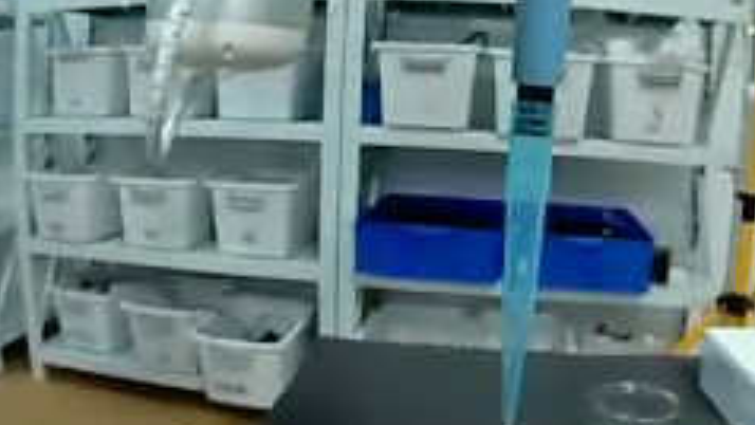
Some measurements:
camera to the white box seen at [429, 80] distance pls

Depth: 1800 mm.

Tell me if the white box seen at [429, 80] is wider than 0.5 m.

nope

